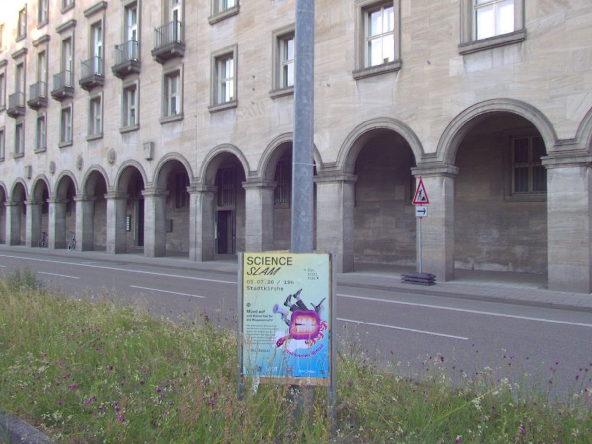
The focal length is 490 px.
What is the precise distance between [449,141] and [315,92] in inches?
467

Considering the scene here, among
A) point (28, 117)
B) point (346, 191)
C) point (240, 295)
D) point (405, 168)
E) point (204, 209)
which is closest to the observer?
point (240, 295)

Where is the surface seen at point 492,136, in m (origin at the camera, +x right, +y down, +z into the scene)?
(6.71, -2.86, 17.14)

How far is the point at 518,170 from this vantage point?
659 inches

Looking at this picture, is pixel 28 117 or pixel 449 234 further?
pixel 28 117

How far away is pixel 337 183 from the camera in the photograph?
669 inches

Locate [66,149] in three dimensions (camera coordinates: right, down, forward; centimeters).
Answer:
(-1419, -436, 2979)

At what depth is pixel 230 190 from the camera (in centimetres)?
2582

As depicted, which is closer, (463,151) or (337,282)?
(337,282)

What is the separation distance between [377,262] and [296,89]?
1686 cm

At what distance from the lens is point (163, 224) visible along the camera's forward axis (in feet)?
79.6

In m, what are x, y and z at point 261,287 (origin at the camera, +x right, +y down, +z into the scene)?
(-0.99, 1.81, 14.14)

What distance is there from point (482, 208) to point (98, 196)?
26306mm

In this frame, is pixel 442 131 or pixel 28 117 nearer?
pixel 442 131

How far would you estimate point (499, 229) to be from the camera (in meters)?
16.9

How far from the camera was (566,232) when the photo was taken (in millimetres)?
12573

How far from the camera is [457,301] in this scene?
11884 millimetres

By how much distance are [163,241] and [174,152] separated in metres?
4.40

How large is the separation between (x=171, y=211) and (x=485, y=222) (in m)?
17.9

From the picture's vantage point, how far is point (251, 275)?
17.1 metres

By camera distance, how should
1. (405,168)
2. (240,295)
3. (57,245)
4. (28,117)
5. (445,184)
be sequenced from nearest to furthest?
1. (240,295)
2. (445,184)
3. (405,168)
4. (57,245)
5. (28,117)

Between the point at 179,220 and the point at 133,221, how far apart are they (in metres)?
4.50

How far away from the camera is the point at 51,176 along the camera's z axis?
31.1 metres
